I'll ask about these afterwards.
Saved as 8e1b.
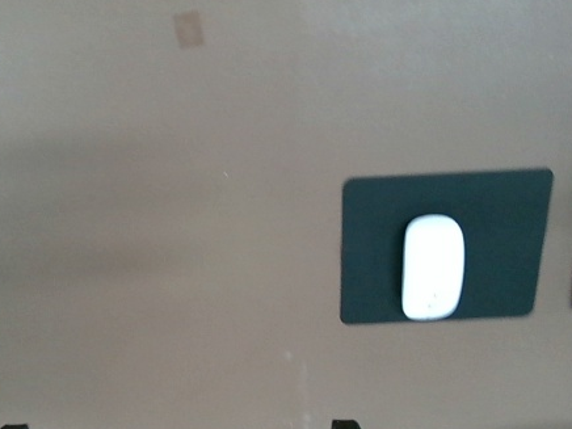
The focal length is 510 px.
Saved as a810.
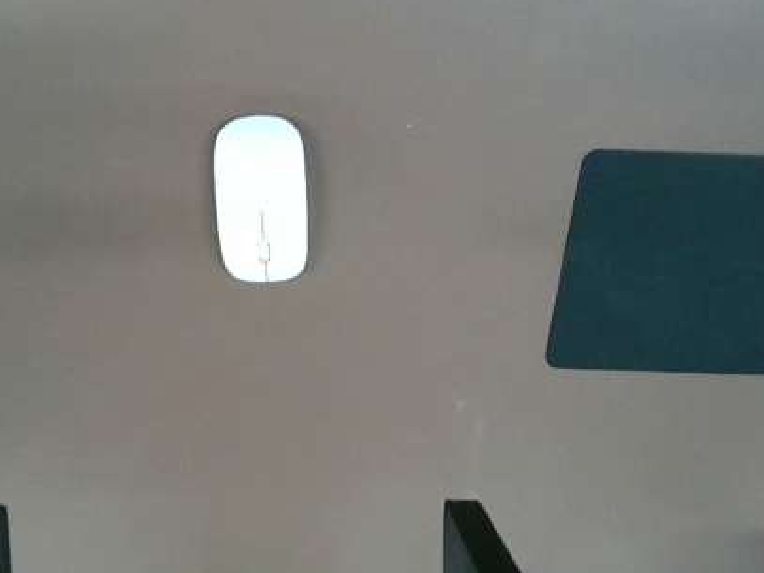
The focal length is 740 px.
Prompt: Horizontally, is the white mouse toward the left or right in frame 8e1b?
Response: Right.

